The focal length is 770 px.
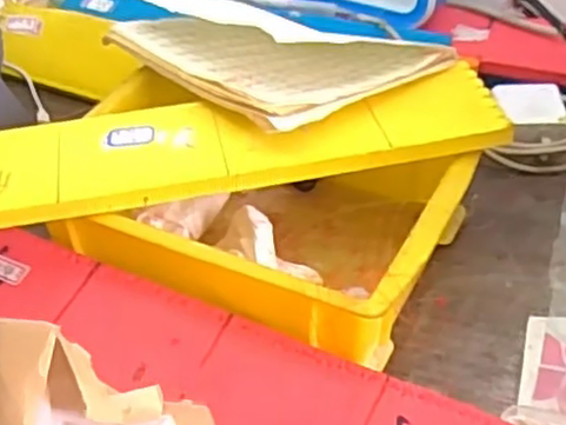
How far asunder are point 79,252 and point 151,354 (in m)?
0.094

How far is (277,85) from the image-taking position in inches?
18.81

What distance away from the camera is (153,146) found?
18.25 inches

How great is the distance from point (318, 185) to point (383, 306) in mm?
185

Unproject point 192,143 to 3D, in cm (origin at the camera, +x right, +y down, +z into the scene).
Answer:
(-5.5, -4.0, 46.4)

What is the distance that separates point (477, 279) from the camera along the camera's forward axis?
0.490m

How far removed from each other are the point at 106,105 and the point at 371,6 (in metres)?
0.261

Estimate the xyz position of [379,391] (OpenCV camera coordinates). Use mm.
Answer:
(49, 93, 394)

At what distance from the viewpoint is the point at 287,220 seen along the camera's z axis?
20.98 inches

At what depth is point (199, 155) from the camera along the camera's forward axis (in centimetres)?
45.5

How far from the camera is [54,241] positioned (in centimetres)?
47.9

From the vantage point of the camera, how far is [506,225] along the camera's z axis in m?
0.525

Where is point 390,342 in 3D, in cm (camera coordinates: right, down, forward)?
(6.1, 7.6, 44.2)

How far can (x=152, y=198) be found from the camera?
0.440 metres

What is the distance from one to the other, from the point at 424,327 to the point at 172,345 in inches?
5.94

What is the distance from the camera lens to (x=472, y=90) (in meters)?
0.489
